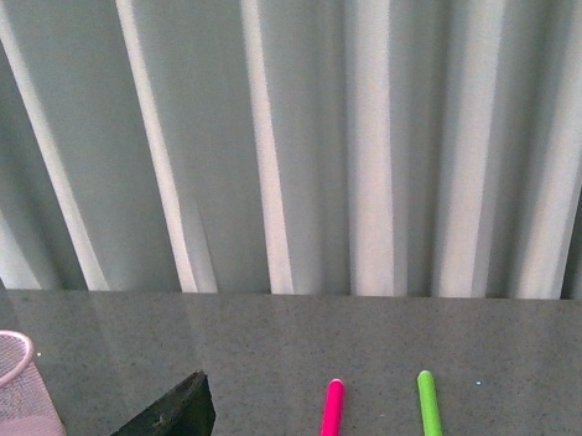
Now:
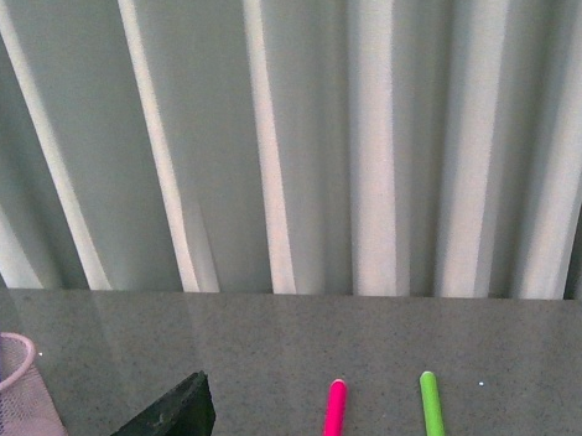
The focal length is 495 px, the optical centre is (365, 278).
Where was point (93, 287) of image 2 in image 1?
[91, 288]
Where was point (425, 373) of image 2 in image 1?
[422, 372]
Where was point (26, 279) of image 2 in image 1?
[24, 280]
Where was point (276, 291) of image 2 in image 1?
[274, 292]
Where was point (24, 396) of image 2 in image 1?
[22, 394]
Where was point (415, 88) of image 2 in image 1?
[412, 89]
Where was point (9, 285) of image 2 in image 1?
[7, 286]
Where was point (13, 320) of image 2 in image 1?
[11, 320]
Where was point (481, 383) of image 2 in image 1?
[478, 382]
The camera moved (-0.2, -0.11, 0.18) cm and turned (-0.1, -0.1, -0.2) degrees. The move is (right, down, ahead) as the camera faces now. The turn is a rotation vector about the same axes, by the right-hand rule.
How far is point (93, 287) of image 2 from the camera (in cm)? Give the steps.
Match in image 1: (91, 288)
Lens distortion: small
Without the rotation = (91, 288) rotated by (0.1, 0.1, 0.2) degrees = (92, 286)
Shift in x = 92 − 93 = -1 px, too small to triangulate
Depth by eye ≈ 68.0 cm
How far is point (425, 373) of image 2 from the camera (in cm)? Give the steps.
Match in image 1: (422, 372)
Lens distortion: small
Without the rotation = (422, 372) rotated by (0.1, 0.1, 0.2) degrees = (423, 371)
Shift in x = 423 − 425 = -2 px, too small to triangulate
Depth by eye ≈ 49.7 cm
